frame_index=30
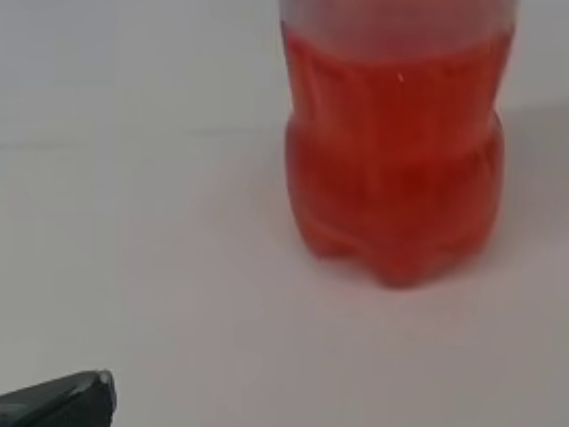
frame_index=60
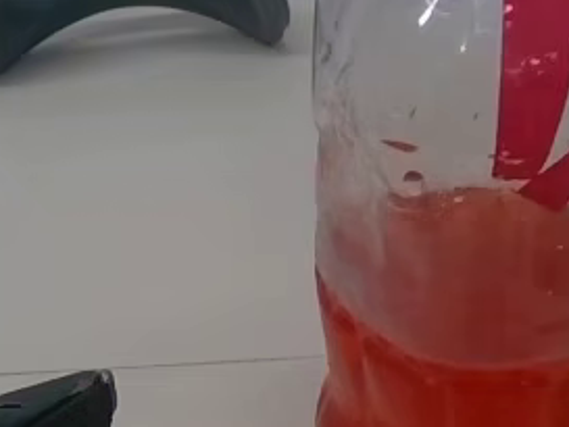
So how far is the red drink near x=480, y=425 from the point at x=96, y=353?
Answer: 5.9 in.
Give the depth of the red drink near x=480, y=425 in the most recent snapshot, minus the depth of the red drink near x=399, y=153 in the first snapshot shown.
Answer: -3.1 in.
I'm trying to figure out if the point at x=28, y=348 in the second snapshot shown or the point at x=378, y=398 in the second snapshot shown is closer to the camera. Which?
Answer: The point at x=378, y=398 in the second snapshot shown.
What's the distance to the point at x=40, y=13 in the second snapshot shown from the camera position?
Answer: 18.0 in.
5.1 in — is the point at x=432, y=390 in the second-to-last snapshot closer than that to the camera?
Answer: No.
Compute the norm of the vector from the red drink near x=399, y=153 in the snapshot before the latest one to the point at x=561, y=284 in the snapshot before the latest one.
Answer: 2.5 in.
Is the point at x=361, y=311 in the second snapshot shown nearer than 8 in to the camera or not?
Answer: Yes.
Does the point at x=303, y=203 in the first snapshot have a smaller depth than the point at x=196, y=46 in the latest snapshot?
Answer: Yes.
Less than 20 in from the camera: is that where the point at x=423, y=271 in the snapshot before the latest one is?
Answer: Yes.
